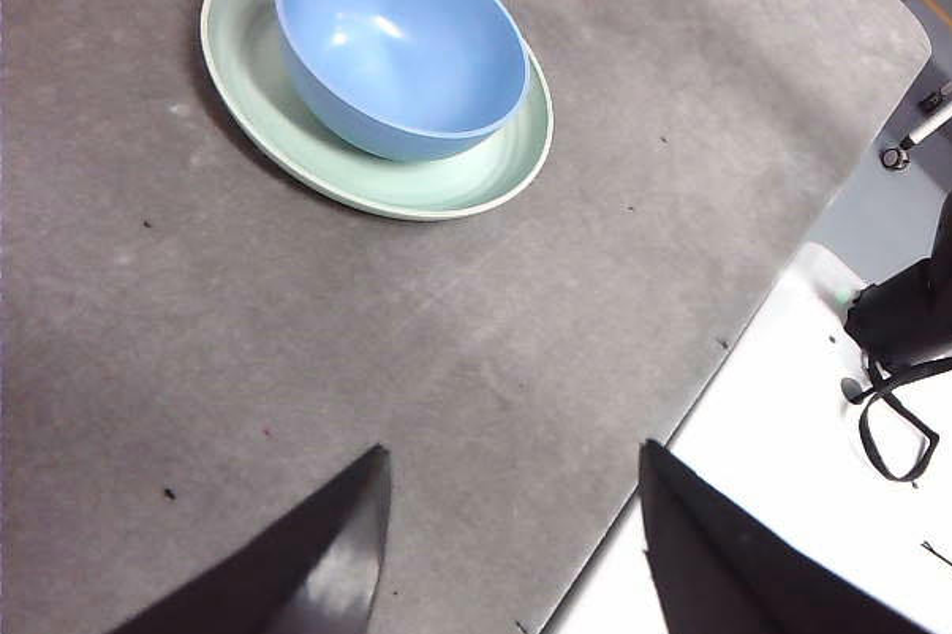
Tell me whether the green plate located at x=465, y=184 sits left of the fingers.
Yes.
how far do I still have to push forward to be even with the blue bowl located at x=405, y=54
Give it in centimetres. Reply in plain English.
36.1 cm.
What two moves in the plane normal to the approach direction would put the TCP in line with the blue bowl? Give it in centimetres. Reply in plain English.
Shift it 7.0 cm left and 5.3 cm up.
